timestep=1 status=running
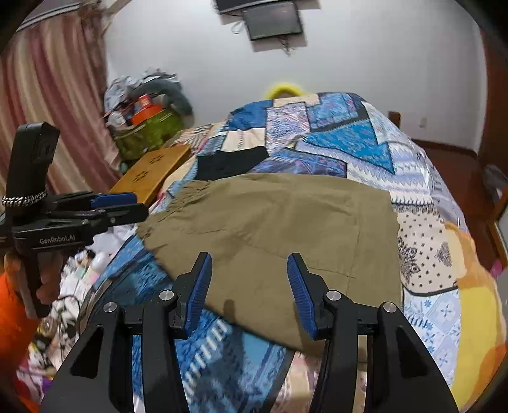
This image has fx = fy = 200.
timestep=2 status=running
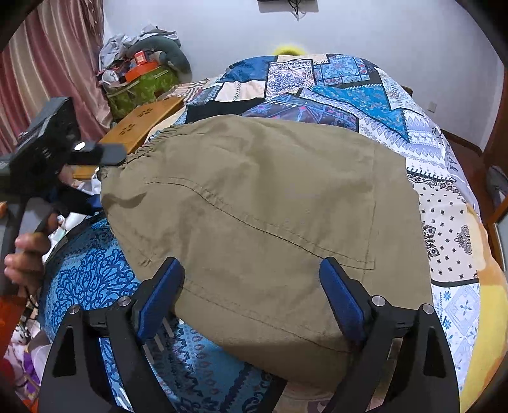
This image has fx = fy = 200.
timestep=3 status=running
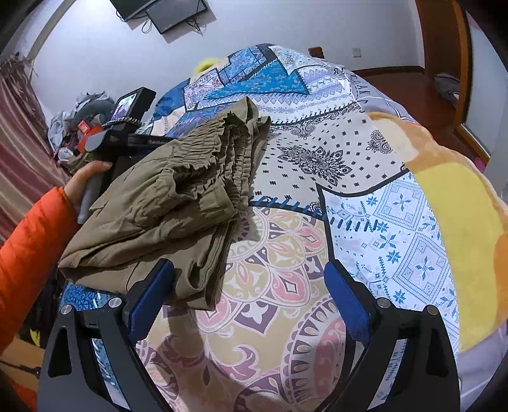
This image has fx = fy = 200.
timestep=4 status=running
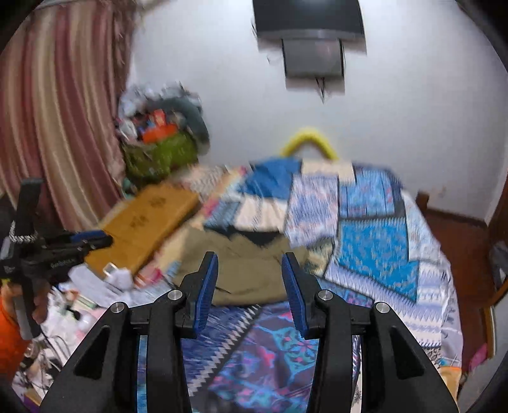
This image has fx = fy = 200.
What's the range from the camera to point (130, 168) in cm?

152.9

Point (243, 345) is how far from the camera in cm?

25.2

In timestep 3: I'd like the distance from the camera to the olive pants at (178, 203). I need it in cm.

12.4

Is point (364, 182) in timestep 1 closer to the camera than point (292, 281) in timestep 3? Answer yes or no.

no

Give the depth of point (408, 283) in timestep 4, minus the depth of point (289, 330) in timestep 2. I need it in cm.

24.0

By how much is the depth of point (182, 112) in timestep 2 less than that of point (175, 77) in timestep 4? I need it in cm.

82.4

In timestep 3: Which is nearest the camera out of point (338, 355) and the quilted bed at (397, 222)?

point (338, 355)

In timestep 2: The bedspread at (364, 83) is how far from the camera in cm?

43.7

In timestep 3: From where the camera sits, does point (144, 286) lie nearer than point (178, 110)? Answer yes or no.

yes

